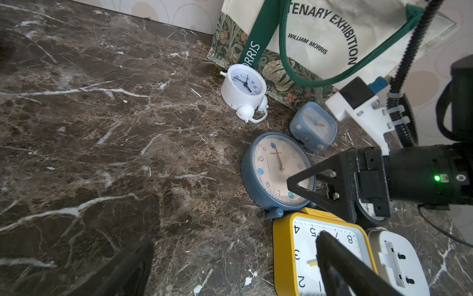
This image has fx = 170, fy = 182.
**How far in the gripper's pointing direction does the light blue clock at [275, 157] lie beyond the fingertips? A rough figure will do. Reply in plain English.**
Projected onto the approach axis, the distance from the fingertips to the light blue clock at [275, 157] comes to 18 cm.

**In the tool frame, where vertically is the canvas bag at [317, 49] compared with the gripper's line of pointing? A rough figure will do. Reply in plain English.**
On the wrist cam picture, the canvas bag at [317, 49] is away from where the fingers aim, vertically, by 10 cm up.

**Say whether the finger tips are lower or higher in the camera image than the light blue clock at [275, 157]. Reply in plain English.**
The finger tips are lower in the camera image.

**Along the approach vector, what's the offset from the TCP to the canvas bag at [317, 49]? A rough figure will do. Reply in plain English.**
Depth-wise, along the approach, the canvas bag at [317, 49] lies in front of the fingers by 28 cm.

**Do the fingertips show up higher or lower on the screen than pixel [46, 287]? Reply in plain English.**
In the picture, the fingertips appear higher than pixel [46, 287].

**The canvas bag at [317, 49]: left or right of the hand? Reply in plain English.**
To line up with the canvas bag at [317, 49], the gripper must shift right.

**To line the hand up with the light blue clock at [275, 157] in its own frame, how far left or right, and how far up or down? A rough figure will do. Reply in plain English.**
Aligning the claw with the light blue clock at [275, 157] in the end effector's frame takes 7 cm right and 5 cm down.

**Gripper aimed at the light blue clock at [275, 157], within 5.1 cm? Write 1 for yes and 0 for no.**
0

